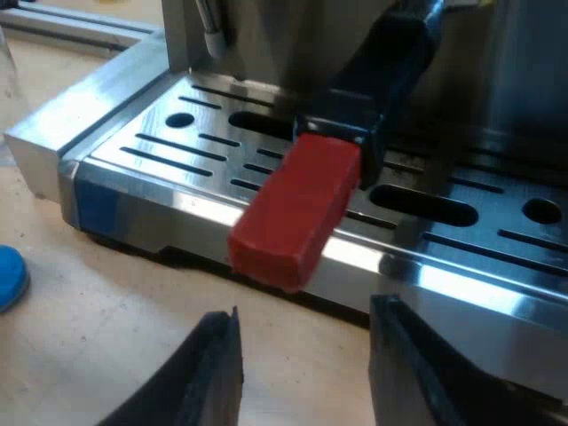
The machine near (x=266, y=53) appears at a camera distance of 363 mm.
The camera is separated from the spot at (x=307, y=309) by 309 mm.
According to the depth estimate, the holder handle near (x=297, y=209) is 141 mm from the camera.
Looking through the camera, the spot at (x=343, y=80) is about 179 mm away.
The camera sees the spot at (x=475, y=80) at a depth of 312 mm.
